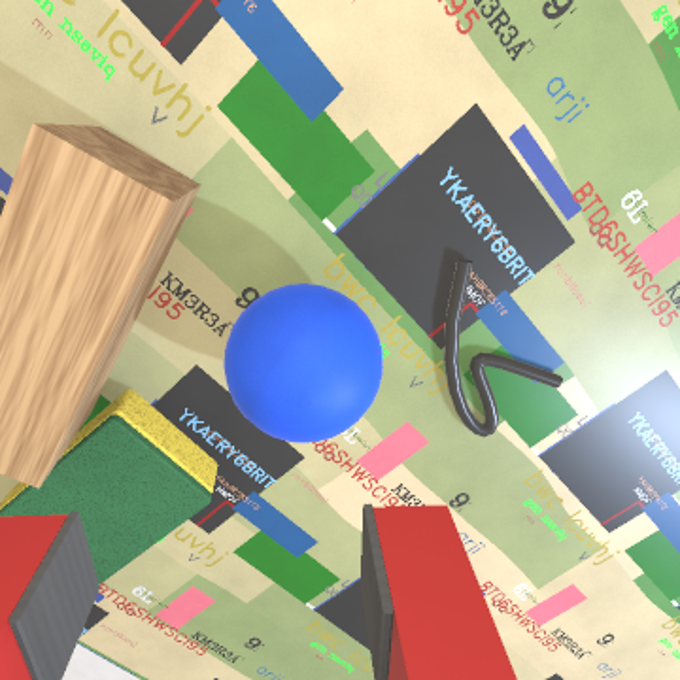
<question>how far till the fingertips are even with the ball at (303, 363)
Say it as you would aloud.</question>
<answer>nine centimetres</answer>
<question>Move the end effector until it points at the block at (57, 297) — how far in each direction, sideways and vertical? Say it as you would aloud.</question>
<answer>left: seven centimetres and up: two centimetres</answer>
<question>Does the direction the gripper faces take it within 3 centimetres of the ball at (303, 363)?</question>
<answer>yep</answer>
